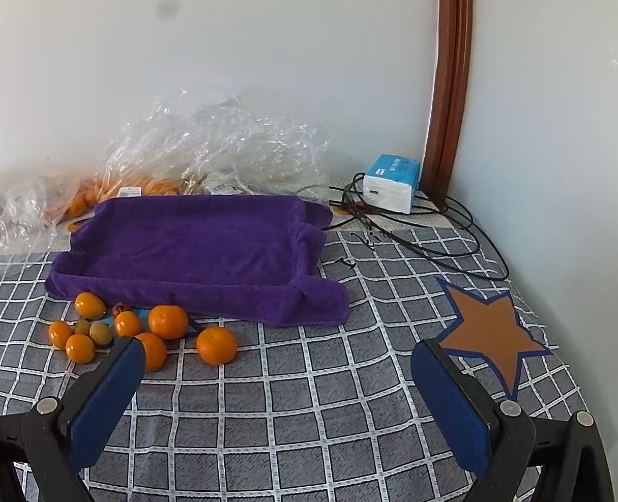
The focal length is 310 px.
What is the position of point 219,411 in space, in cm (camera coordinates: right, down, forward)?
(-7.6, 14.3, 24.4)

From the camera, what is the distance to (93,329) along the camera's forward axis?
0.271 meters

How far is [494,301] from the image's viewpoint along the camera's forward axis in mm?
368

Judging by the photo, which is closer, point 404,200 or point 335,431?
point 335,431

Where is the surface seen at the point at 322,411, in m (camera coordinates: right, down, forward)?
(0.015, 0.142, 0.252)

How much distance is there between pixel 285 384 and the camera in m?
0.275

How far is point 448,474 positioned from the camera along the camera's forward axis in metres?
0.196

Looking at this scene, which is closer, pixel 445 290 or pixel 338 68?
pixel 445 290

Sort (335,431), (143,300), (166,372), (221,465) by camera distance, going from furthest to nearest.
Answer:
1. (143,300)
2. (166,372)
3. (335,431)
4. (221,465)

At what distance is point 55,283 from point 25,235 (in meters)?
0.179

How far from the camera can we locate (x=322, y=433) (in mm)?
233

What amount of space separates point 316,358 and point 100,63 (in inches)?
24.86

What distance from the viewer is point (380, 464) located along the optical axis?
0.692 feet

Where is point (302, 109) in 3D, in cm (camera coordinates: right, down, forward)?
(-0.9, -27.8, 57.1)

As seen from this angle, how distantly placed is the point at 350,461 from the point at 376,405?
2.31 inches

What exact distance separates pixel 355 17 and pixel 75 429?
2.200ft

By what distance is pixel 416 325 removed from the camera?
333mm

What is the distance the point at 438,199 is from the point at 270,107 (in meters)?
0.391

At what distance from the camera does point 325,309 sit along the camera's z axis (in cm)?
33.1

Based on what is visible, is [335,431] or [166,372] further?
[166,372]

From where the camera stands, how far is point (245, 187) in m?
0.509

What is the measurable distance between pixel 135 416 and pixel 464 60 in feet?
2.508

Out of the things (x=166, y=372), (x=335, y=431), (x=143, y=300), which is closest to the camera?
(x=335, y=431)
